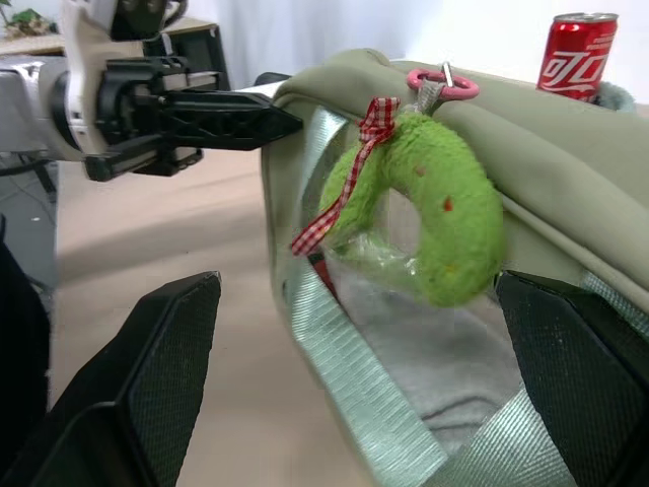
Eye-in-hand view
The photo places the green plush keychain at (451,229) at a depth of 0.117m.
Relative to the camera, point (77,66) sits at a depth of 0.194m.
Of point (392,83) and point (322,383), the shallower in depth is point (392,83).
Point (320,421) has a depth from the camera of 0.215m.
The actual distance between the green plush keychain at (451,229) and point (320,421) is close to 0.145m.
